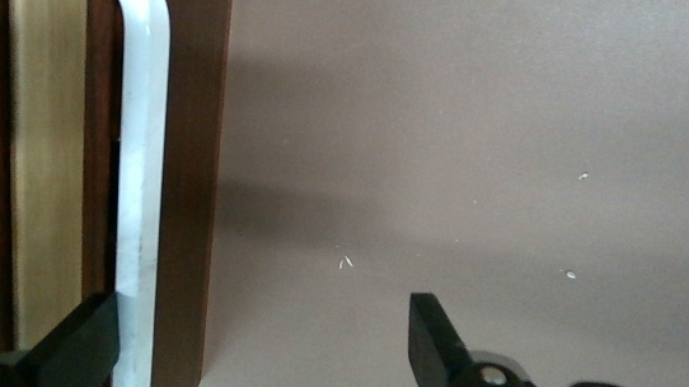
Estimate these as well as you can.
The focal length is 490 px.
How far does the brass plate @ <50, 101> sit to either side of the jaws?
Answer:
2in left.
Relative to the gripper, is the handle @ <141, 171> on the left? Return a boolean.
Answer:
True
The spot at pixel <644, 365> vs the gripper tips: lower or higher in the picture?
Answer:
Lower.
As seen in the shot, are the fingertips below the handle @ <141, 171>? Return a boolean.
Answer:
True.
